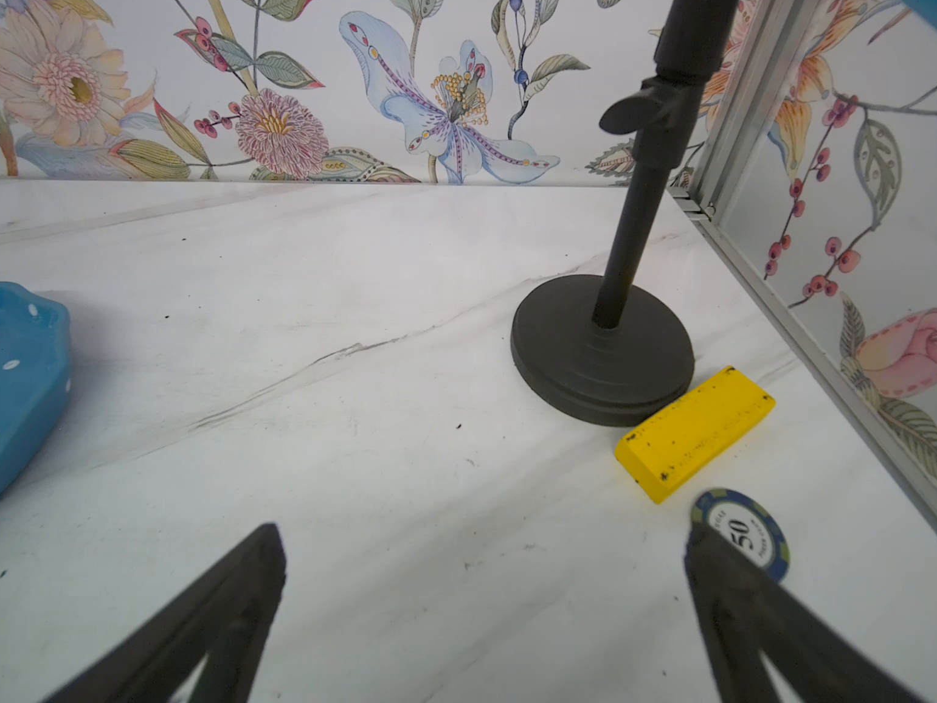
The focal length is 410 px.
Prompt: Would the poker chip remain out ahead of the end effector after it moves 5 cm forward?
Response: yes

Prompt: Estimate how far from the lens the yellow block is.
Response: 21.2 cm

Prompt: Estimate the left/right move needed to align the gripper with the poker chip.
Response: 11.3 cm to the right

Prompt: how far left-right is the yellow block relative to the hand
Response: 11.6 cm to the right

